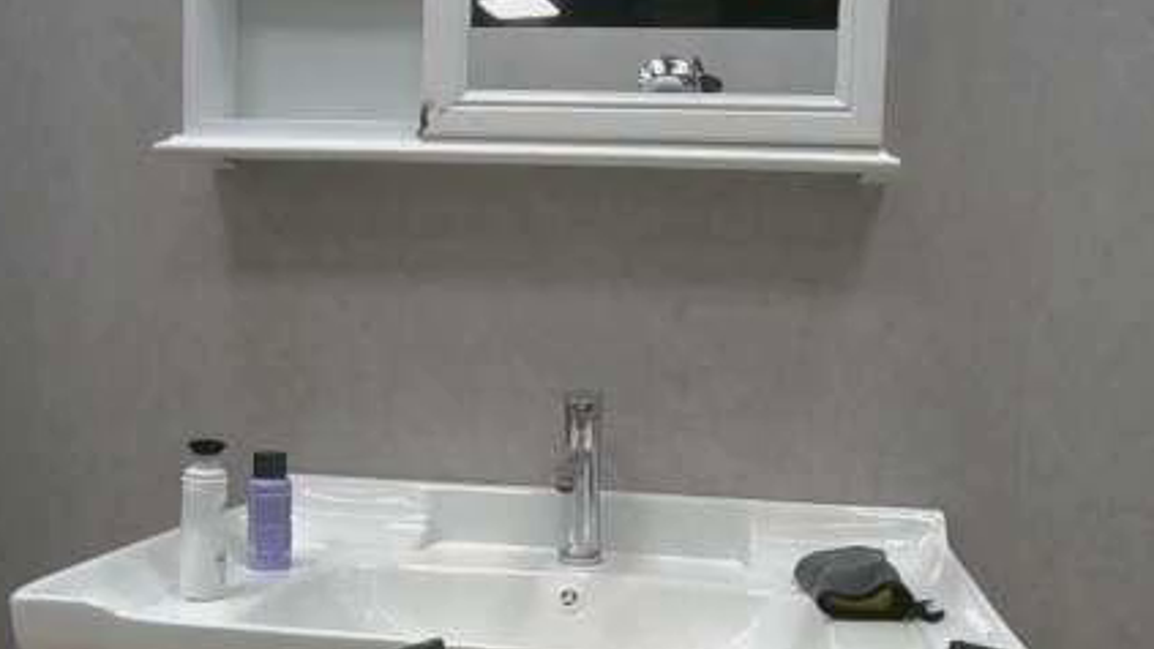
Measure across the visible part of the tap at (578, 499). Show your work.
Physical size ≈ 19.6 cm
Edge pixels: (578, 391), (578, 565)
Size in the image = 565 - 391 = 174 px
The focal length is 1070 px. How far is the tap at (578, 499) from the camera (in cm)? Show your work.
Distance = focal length × physical size / size in the image = 1070 × 19.6 / 174 = 120.5 cm
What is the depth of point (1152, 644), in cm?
121.3
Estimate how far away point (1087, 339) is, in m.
1.18
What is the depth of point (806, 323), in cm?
121.3
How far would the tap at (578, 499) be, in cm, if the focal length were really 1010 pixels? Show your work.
Distance = focal length × physical size / size in the image = 1010 × 19.6 / 174 = 113.8 cm
